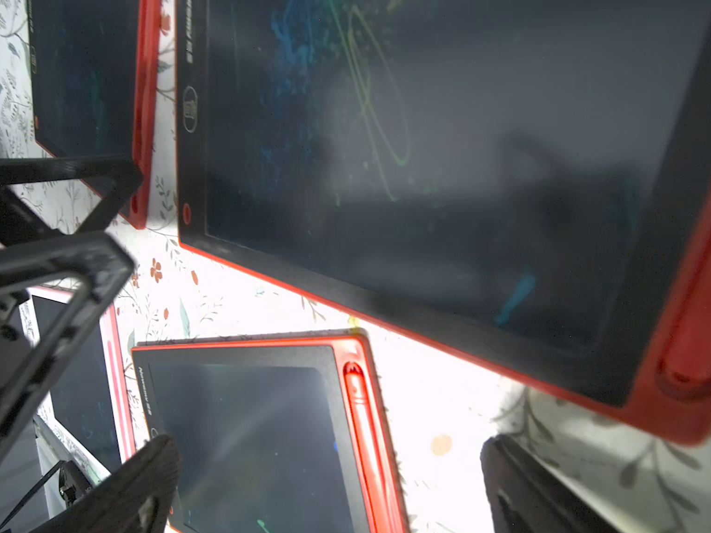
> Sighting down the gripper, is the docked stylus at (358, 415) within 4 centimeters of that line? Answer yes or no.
yes
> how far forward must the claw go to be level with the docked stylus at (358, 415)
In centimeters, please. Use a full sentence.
The fingertips would draw level with the docked stylus at (358, 415) after a forward move of 2.8 centimeters.
